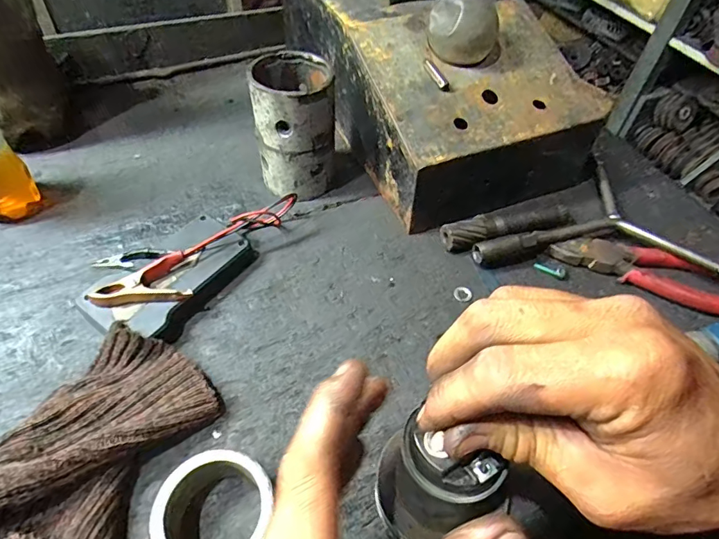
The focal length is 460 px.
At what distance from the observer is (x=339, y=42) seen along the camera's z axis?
1.379 ft

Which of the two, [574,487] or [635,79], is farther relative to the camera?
[635,79]

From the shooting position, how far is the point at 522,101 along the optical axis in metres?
0.388

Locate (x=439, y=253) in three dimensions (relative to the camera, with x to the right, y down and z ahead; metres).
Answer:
(0.067, -0.013, 0.390)

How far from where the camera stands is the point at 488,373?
0.163 m

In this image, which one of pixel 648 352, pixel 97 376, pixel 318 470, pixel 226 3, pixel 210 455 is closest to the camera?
pixel 648 352

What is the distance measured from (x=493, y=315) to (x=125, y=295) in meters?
0.258

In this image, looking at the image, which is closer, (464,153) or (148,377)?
(148,377)

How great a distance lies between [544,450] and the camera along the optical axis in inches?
6.84

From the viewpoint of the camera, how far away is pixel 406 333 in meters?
0.345

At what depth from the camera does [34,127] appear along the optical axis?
0.437 meters

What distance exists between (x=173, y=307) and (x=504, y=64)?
337mm

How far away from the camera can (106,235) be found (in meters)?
0.394

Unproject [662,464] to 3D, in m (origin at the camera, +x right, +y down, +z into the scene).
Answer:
(0.097, 0.062, 0.148)

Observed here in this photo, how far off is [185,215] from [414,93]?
0.223 meters

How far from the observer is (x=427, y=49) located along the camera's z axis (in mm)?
396

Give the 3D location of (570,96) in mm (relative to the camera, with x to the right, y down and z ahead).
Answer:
(180, -148, 398)

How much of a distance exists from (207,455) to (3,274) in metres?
0.246

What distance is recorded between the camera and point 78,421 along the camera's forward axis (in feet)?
0.921

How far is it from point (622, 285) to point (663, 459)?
0.871 ft

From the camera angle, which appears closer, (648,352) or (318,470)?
(648,352)

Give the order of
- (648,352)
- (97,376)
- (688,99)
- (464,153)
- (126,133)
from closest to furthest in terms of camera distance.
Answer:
(648,352) < (97,376) < (464,153) < (126,133) < (688,99)

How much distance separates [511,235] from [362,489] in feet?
0.728
